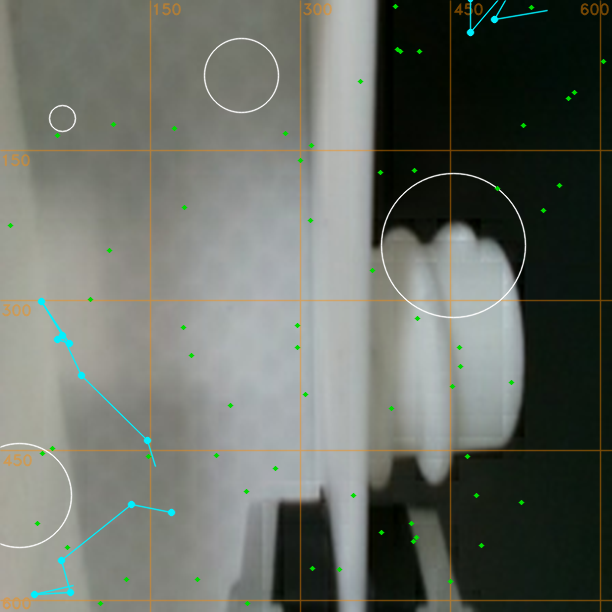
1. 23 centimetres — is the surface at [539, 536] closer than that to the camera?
Yes
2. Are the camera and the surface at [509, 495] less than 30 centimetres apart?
Yes
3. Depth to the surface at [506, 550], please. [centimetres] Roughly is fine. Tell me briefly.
Roughly 15 centimetres.
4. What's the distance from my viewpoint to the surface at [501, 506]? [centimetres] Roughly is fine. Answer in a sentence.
It's about 15 centimetres away.
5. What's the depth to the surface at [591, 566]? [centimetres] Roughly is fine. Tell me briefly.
Estimated at 16 centimetres.
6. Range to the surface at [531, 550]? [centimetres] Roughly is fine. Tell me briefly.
Approximately 15 centimetres.
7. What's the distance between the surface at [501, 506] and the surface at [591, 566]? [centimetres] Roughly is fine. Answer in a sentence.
My estimate is 4 centimetres.
